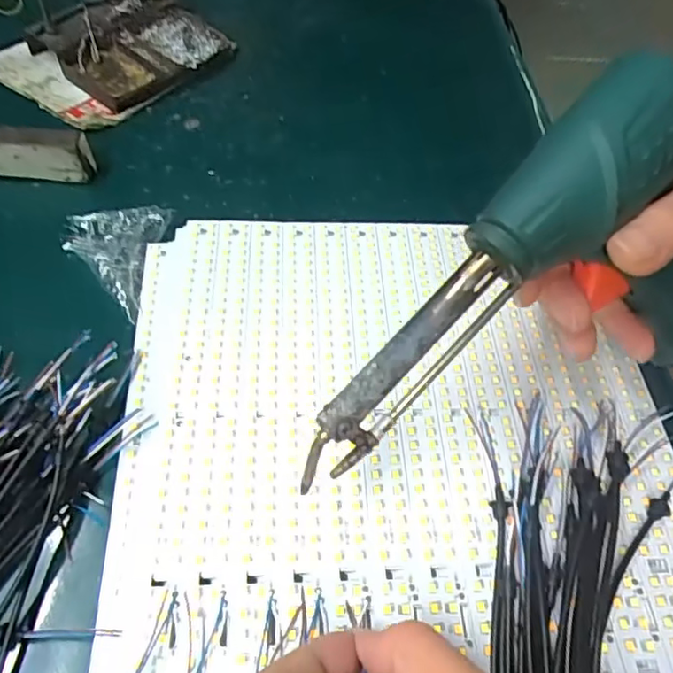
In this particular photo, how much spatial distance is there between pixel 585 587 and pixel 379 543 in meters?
0.081

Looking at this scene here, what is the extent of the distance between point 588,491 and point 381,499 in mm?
84

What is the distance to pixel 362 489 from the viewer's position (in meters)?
0.248

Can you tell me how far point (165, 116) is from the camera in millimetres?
415

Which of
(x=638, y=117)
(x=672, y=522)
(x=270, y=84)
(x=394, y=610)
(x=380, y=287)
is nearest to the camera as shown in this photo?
(x=638, y=117)

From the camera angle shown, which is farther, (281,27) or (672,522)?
(281,27)

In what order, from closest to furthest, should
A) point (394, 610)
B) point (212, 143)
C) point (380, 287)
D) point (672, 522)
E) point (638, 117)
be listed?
1. point (638, 117)
2. point (394, 610)
3. point (672, 522)
4. point (380, 287)
5. point (212, 143)

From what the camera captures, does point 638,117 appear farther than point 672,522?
No

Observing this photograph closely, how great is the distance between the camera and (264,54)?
0.471 m

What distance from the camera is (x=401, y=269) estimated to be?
12.74 inches

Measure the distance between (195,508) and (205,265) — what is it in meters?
0.135

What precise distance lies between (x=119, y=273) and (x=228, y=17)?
0.921 feet

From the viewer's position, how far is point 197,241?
1.072 feet

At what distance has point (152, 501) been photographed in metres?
0.242

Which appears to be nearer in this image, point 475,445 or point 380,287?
point 475,445

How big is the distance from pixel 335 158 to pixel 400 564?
27.7cm

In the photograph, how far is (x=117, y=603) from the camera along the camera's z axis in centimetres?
22.4

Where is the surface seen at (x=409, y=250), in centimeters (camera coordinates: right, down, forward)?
(4.2, -4.9, 33.3)

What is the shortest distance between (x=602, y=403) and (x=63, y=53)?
1.371ft

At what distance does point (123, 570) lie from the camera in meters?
0.230

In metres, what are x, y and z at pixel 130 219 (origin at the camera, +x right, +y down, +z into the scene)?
(-0.122, -0.069, 0.344)

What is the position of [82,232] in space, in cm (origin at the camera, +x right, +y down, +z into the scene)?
(-14.8, -6.0, 33.9)

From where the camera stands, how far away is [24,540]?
9.47 inches
